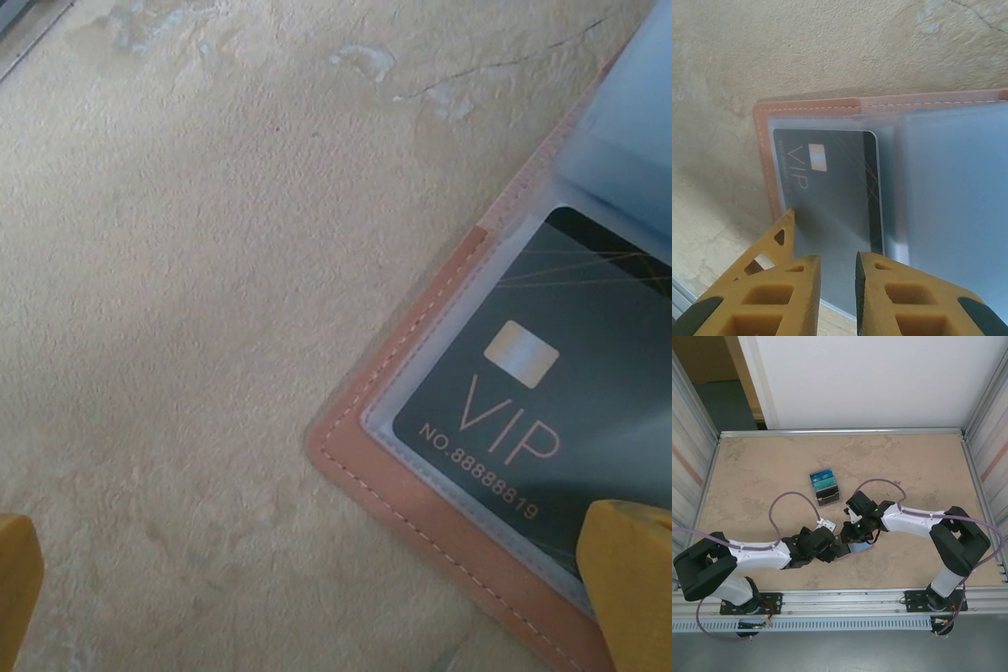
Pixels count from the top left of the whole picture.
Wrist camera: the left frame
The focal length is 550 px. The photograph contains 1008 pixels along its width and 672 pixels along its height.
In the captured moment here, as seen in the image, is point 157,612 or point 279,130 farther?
point 279,130

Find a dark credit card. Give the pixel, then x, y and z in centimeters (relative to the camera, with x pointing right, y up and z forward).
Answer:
[613, 378], at (5.0, -0.8, 10.2)

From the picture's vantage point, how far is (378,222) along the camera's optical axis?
4.74 inches

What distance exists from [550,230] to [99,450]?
10.3 cm

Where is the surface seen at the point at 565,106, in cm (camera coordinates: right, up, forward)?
(5.0, 5.1, 12.3)

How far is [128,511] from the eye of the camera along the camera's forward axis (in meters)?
0.11

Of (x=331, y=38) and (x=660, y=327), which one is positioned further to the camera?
(x=331, y=38)

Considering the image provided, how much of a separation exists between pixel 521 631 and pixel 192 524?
0.214 feet

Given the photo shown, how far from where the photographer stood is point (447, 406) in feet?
0.34

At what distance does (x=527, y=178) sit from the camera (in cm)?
11.9

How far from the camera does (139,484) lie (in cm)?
11.2

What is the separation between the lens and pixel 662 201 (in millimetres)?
107

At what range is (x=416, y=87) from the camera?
0.13m

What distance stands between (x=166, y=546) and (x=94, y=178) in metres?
0.09

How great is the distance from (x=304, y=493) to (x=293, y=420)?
0.01m

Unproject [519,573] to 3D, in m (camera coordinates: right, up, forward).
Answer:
(0.034, -0.044, 0.103)

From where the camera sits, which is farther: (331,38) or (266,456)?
(331,38)

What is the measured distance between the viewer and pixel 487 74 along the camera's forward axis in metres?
0.13
